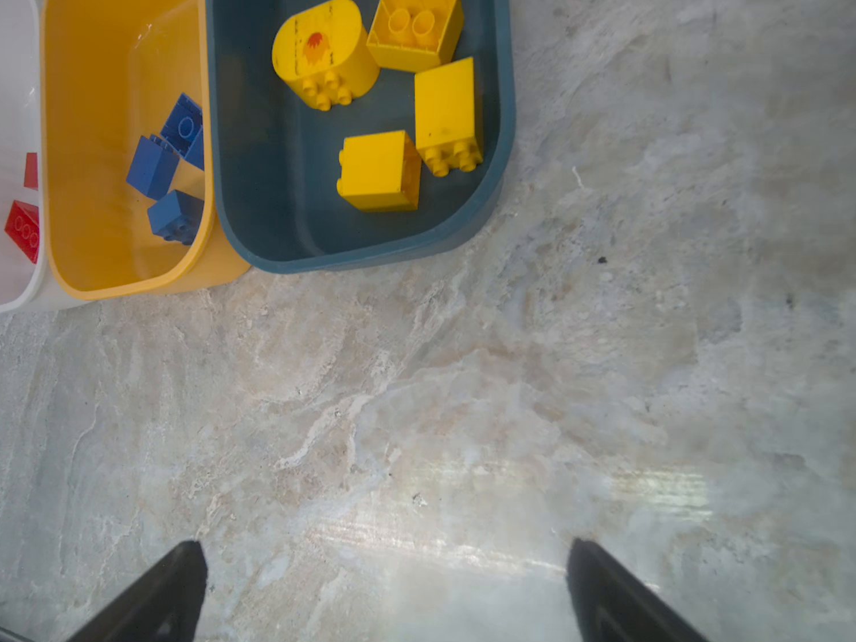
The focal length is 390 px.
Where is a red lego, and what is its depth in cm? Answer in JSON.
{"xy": [23, 222], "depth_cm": 36.9}
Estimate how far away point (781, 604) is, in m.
0.175
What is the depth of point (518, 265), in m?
0.220
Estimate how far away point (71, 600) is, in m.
0.371
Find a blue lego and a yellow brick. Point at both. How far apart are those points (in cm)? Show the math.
Blue lego: pixel (176, 212), depth ≈ 27.3 cm
Yellow brick: pixel (379, 160), depth ≈ 21.7 cm
Offset across the image ≈ 14.4 cm
Depth offset = 27.3 − 21.7 = 5.6 cm
Straight-line distance = √(offset across the image² + depth offset²) = √(14.4² + 5.6²) = 15.5 cm
